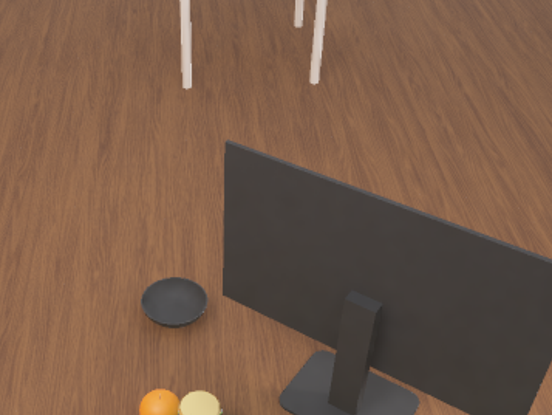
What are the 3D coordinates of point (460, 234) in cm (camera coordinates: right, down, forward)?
(25.3, 4.0, 113.6)

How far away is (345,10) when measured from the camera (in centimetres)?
281.4

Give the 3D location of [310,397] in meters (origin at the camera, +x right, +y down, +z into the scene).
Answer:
(0.063, 0.354, 1.457)

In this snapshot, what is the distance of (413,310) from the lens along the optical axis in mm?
1255

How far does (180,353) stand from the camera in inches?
60.32

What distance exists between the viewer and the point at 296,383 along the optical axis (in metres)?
1.481

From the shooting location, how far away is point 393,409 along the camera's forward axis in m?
1.448

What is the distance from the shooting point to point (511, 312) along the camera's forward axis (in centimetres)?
115.9

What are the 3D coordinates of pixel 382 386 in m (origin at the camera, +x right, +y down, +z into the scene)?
(0.199, 0.337, 1.490)

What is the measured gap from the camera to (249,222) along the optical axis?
1.348 m

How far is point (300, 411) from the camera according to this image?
1.430 m

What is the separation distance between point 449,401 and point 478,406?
0.161ft

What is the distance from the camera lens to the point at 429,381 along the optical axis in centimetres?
131.9

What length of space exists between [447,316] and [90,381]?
0.680 metres
